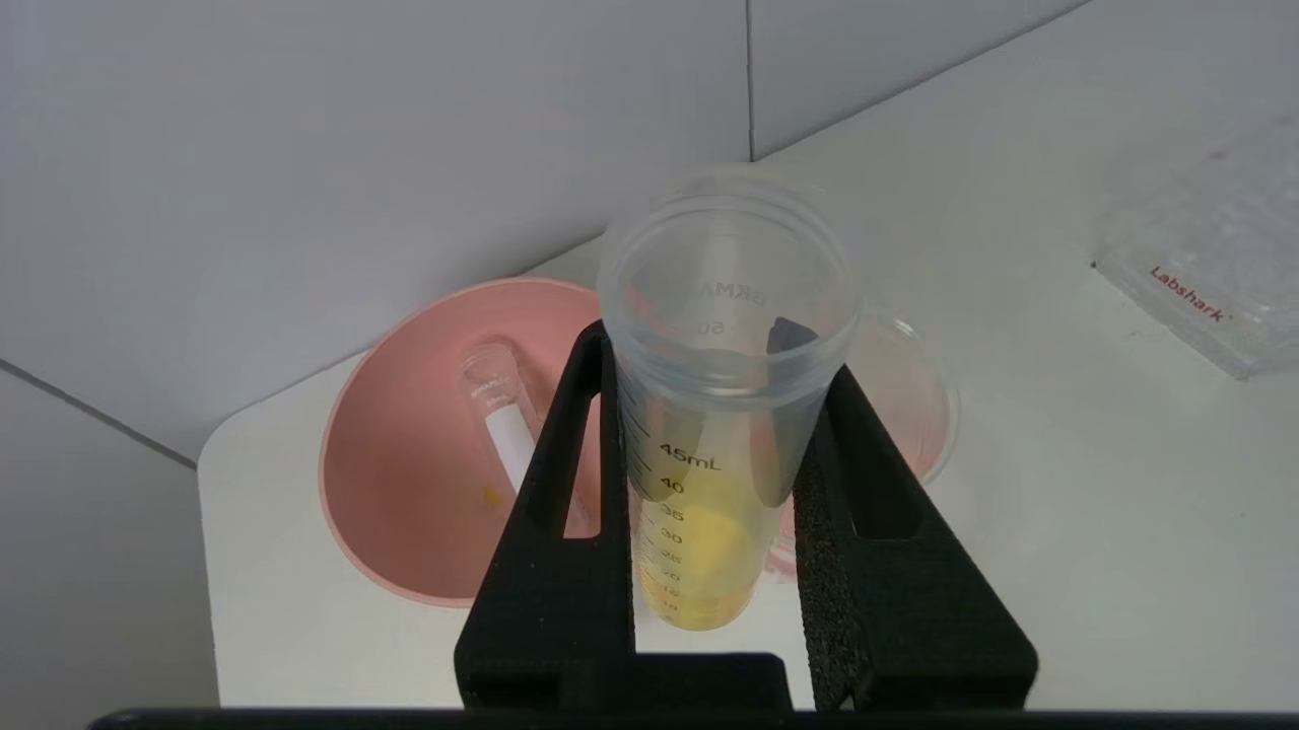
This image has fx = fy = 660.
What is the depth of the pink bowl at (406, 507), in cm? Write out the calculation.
Real size ≈ 14.2 cm
Edges: (370, 578), (502, 279)
Size in the image = sqrt((502 - 370)^2 + (578 - 279)^2) = 327 px
Distance = focal length * real size / size in the image = 660 * 14.2 / 327 = 28.7 cm
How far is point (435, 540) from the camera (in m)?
0.30
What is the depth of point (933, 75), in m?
0.46
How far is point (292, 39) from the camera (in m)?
0.26
